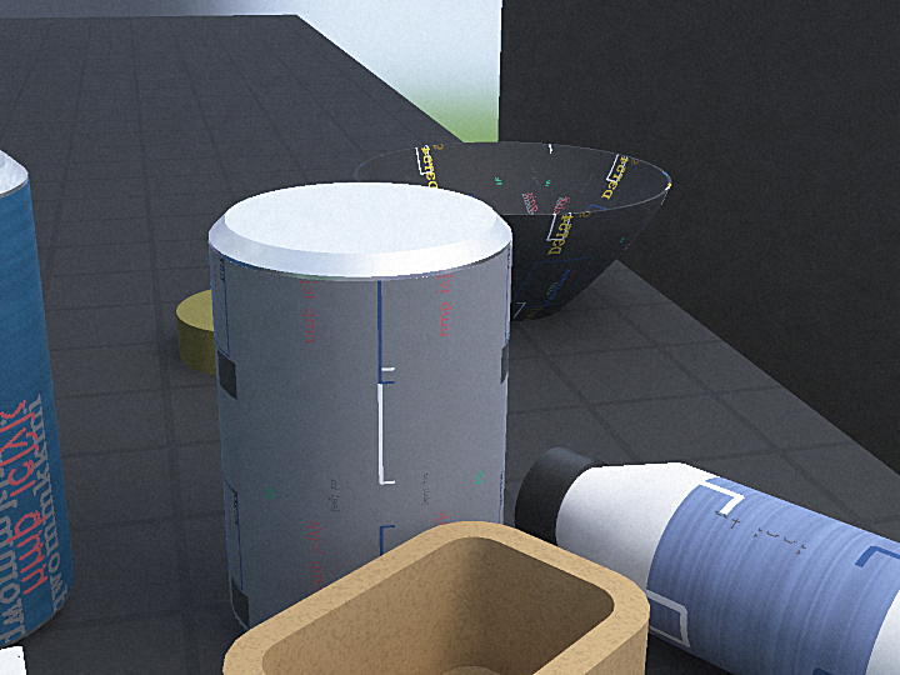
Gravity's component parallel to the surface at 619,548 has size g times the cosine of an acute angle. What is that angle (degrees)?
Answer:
22 degrees
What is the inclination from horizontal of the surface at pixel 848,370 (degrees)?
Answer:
90 degrees
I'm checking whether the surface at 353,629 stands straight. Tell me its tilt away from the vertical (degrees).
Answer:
0 degrees
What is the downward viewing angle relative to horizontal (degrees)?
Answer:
21 degrees
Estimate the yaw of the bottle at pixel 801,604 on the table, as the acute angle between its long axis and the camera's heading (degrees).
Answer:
48 degrees
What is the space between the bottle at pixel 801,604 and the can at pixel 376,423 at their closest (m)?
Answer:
0.005 m
